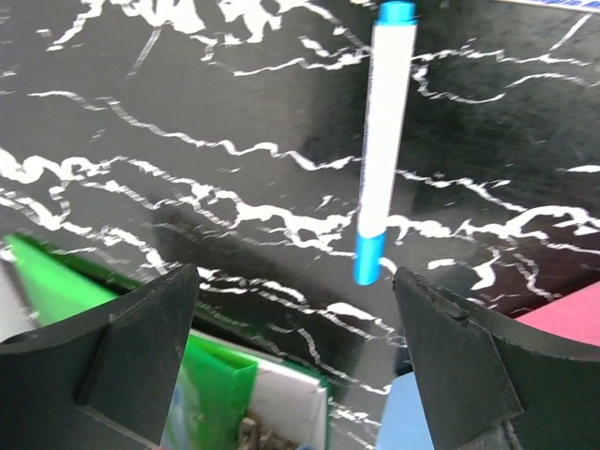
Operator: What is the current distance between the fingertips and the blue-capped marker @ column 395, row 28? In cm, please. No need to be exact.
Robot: 10 centimetres in a straight line.
